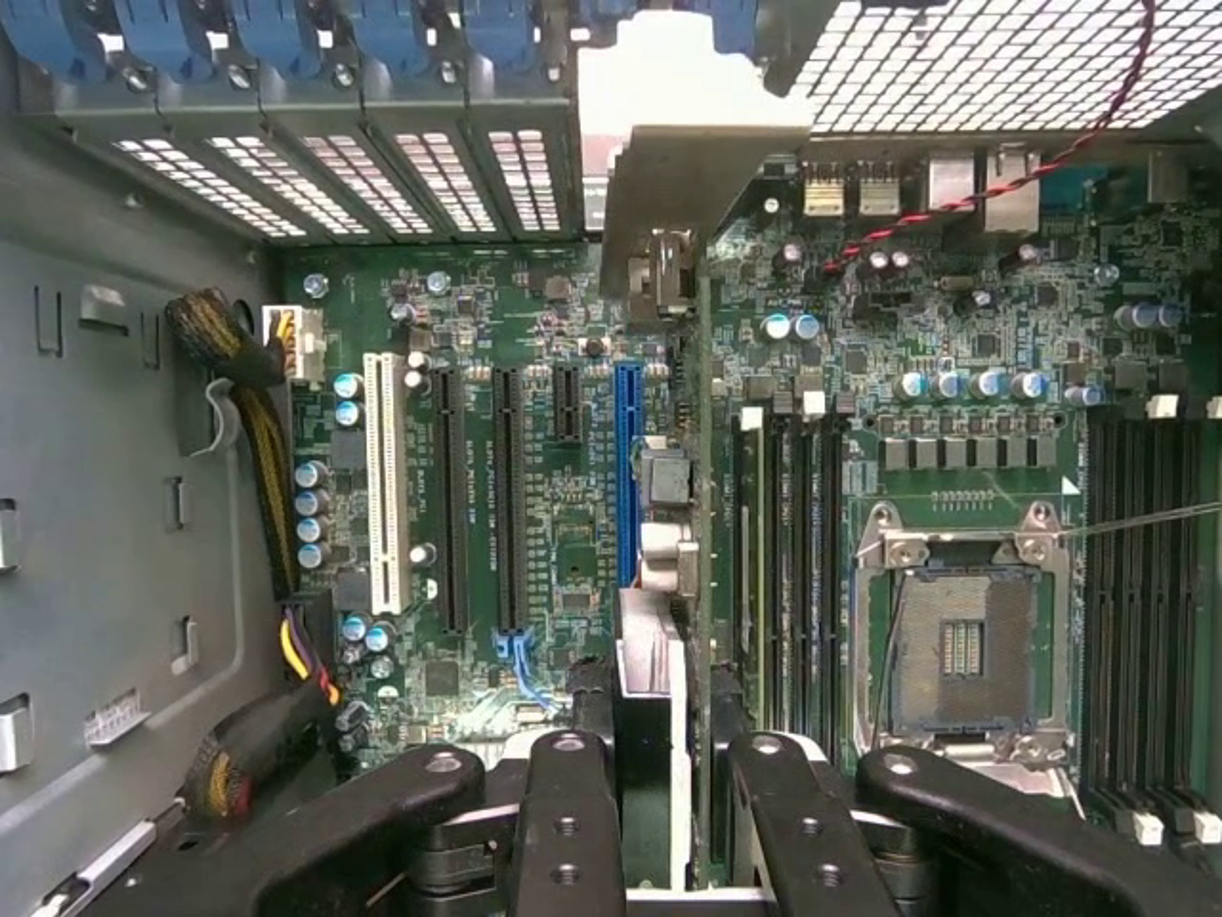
Input: How broad is the bare CPU socket @ 955,640?
Output: 4.8cm
Input: Find the depth of the bare CPU socket @ 955,640.
Output: 26.2cm
